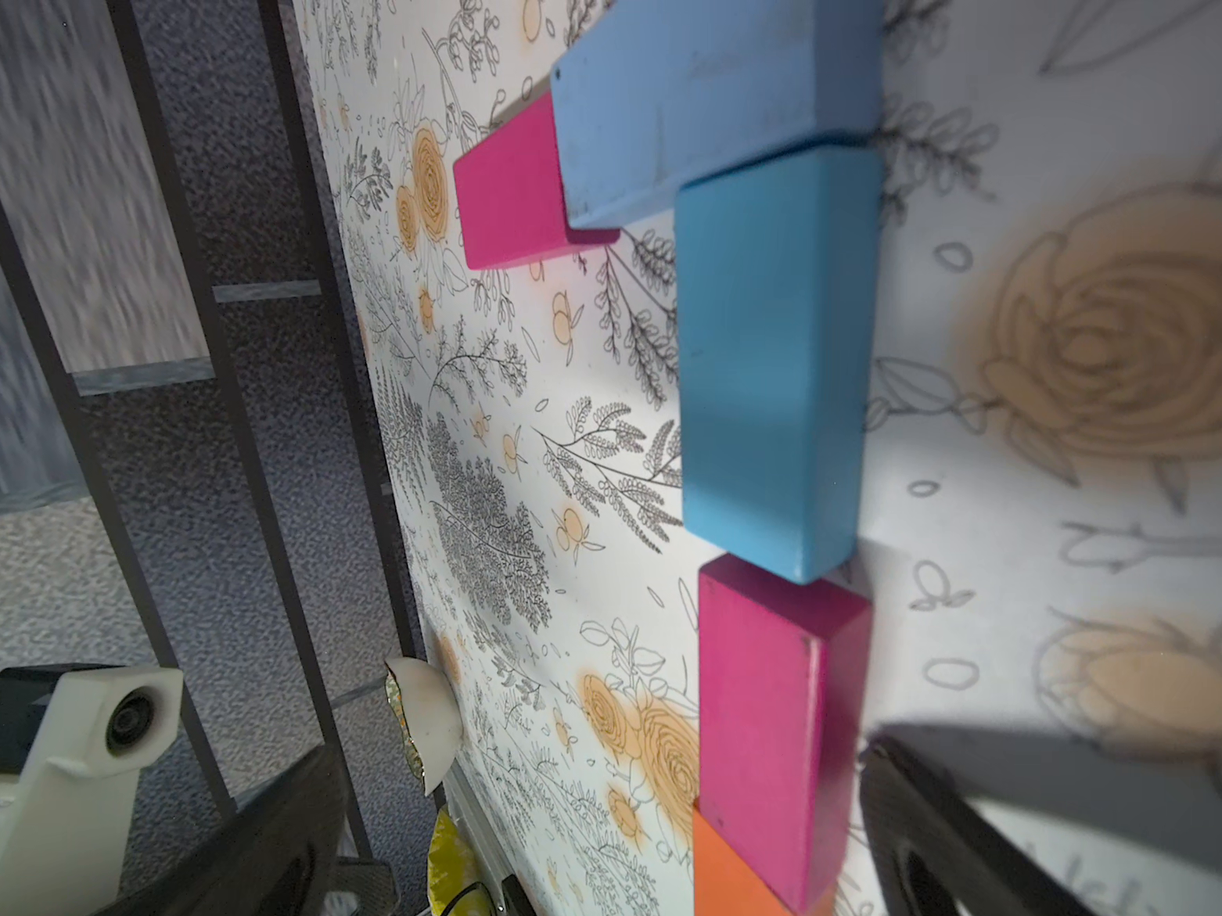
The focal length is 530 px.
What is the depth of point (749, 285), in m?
0.083
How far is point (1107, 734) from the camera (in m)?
0.069
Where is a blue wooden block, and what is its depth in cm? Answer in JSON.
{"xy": [774, 226], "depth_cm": 7.7}
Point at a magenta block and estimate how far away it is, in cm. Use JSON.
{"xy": [785, 637], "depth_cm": 9.2}
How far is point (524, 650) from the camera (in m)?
0.254
